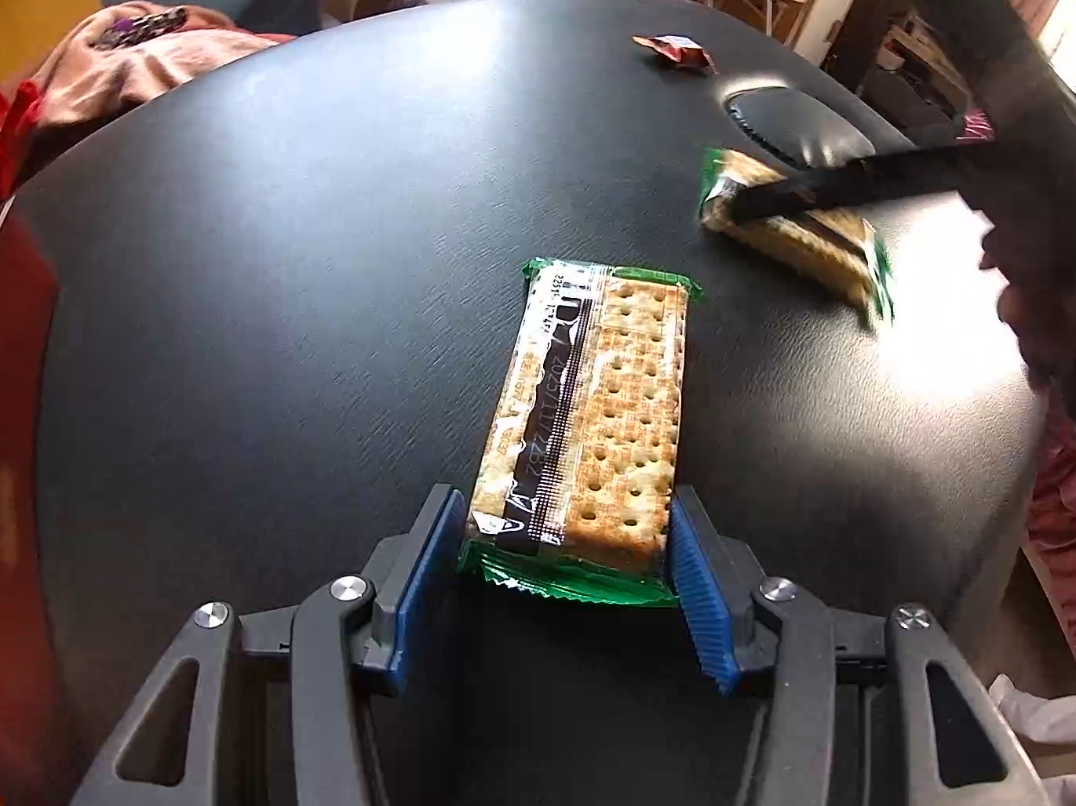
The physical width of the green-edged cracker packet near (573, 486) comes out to 4.8 cm.
